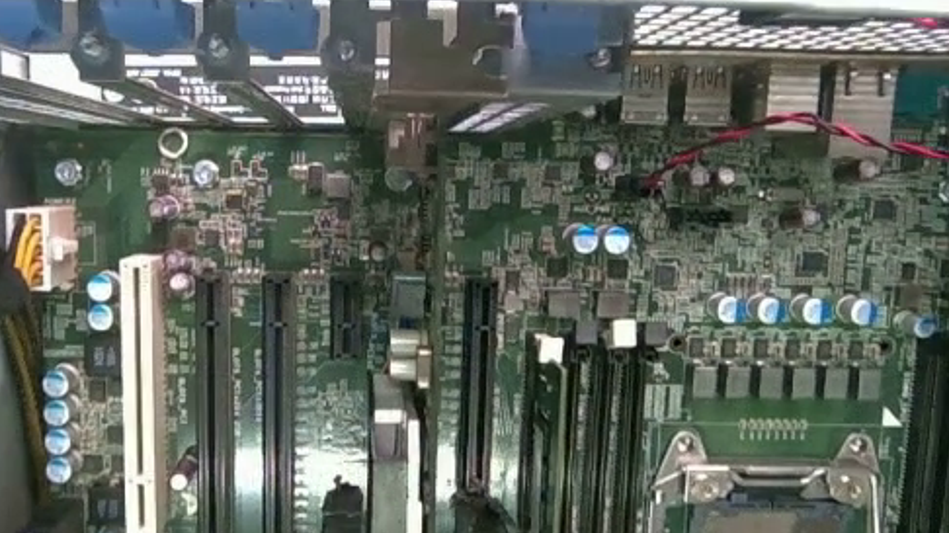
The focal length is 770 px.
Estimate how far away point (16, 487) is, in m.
0.238
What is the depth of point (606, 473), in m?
0.244
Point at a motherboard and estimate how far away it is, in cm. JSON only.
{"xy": [633, 346], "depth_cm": 22.9}
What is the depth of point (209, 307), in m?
0.236
